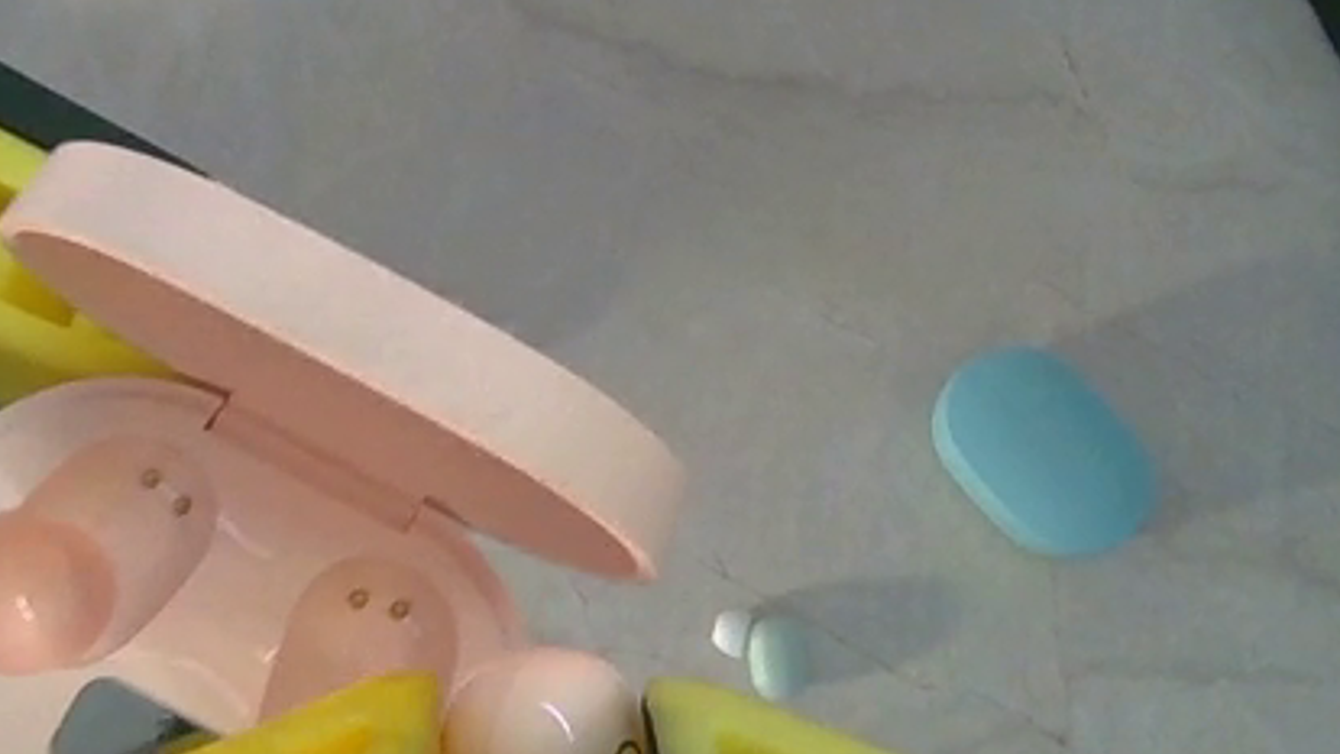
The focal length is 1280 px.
Could the gripper sweep through the whole right half of the photo and hit the part of the open pink case @ (150, 590)?
no

Suppose a fan blew on the blue case @ (1043, 451) from the side that faces away from the centre of the picture. Which way would it get pushed, left or right?
left

If the image were mirrored left to right before planning, on which side, left or right, would the open pink case @ (150, 590) appear?
right

